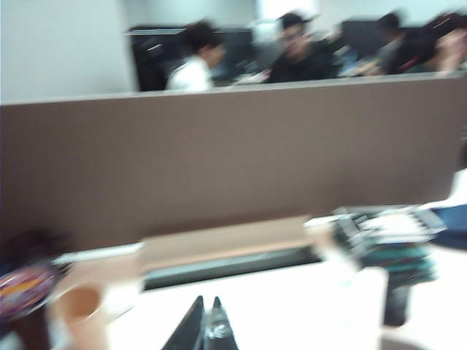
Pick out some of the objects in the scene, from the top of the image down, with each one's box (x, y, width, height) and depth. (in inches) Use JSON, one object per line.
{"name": "black computer monitor", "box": [341, 20, 45, 38], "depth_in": 140.4}
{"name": "black computer monitor", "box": [212, 28, 44, 52], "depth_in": 150.8}
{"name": "brown desk divider", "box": [1, 79, 466, 171], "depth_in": 25.1}
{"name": "purple round package", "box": [0, 265, 56, 54], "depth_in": 18.2}
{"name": "tan paper cup", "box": [55, 284, 54, 66], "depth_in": 19.8}

